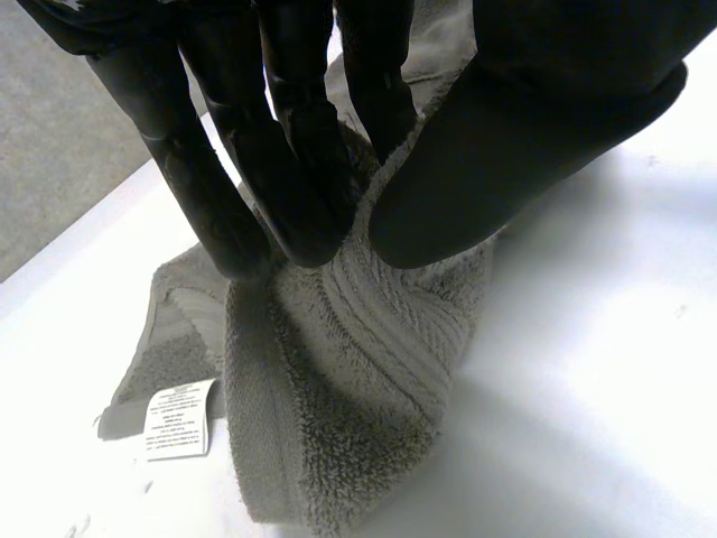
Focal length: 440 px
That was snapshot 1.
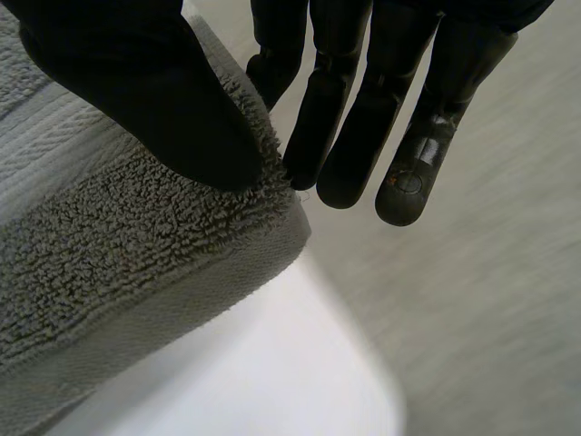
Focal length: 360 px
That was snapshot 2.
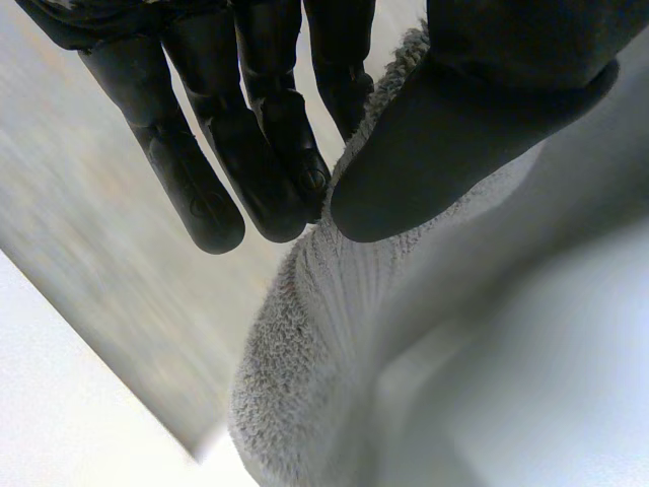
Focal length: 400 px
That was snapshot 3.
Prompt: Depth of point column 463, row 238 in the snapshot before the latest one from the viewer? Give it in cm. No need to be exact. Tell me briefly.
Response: 53 cm, roughly.

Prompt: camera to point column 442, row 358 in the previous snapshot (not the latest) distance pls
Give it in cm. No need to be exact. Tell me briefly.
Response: 56 cm, roughly.

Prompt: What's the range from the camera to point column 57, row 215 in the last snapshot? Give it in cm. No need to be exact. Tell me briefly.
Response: I'd estimate 57 cm.

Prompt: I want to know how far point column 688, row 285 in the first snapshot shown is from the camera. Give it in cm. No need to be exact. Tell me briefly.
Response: Close to 18 cm.

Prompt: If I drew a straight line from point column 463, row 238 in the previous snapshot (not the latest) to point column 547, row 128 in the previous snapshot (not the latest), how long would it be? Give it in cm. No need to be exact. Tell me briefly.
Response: 18 cm or so.

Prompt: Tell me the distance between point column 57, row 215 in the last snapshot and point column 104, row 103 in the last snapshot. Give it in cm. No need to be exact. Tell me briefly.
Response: The distance is about 18 cm.

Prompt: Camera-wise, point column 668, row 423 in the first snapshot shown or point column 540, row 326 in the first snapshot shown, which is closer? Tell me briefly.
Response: Going with point column 668, row 423 in the first snapshot shown.

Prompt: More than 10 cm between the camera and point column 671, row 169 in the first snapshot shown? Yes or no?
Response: yes

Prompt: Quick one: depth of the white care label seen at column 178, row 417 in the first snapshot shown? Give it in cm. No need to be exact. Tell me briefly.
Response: Its depth is about 24 cm.

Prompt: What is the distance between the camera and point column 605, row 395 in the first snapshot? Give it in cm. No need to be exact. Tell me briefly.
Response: It's roughly 16 cm from the lens.

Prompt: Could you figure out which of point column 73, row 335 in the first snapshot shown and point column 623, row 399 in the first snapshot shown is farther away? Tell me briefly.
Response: Point column 73, row 335 in the first snapshot shown is more distant.

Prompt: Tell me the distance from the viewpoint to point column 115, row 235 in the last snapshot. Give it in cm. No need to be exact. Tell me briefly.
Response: Roughly 59 cm from the viewpoint.

